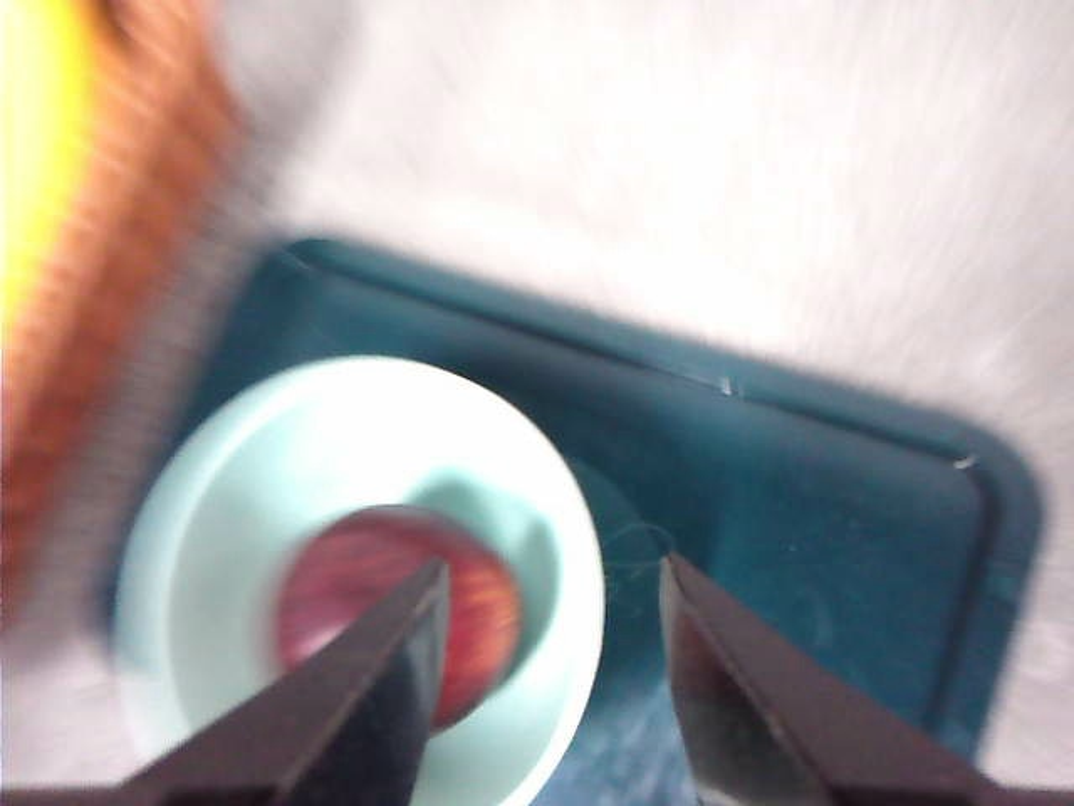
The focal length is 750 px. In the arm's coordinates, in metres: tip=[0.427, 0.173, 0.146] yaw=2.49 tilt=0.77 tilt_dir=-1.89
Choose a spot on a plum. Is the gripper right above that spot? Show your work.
Plum: pixel (361, 560)
Going straight down, the gripper lands at: (662, 625)
Gap right in the picture ≈ -0.065 m
Gap up in the picture ≈ 0.012 m
Picture right, in the arm's axes = (cos(yaw), sin(yaw)) = (cos(2.49), sin(2.49)) = (-0.795, 0.606)
Picture up, in the arm's axes = (-sin(yaw), cos(yaw)) = (-0.606, -0.795)
Move = gap right × picture right + gap up × picture up = -0.065 × (-0.795, 0.606) + 0.012 × (-0.606, -0.795) = (0.044, -0.049) m
Goal = tip + move = (0.427, 0.173) + (0.044, -0.049) = (0.471, 0.124) m
Length of the move = √(0.044² + (-0.049)²) = 0.066 m
Lined up (within 0.02 m)? 0.066 ≥ 0.02, so no
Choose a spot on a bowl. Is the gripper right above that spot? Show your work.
Bowl: pixel (220, 504)
Going straight down, the gripper lands at: (662, 625)
Gap right in the picture ≈ -0.114 m
Gap up in the picture ≈ 0.030 m
Picture right, in the arm's axes = (cos(yaw), sin(yaw)) = (cos(2.49), sin(2.49)) = (-0.795, 0.606)
Picture up, in the arm's axes = (-sin(yaw), cos(yaw)) = (-0.606, -0.795)
Move = gap right × picture right + gap up × picture up = -0.114 × (-0.795, 0.606) + 0.030 × (-0.606, -0.795) = (0.072, -0.093) m
Goal = tip + move = (0.427, 0.173) + (0.072, -0.093) = (0.499, 0.080) m
Length of the move = √(0.072² + (-0.093)²) = 0.118 m
Lined up (within 0.02 m)? 0.118 ≥ 0.02, so no
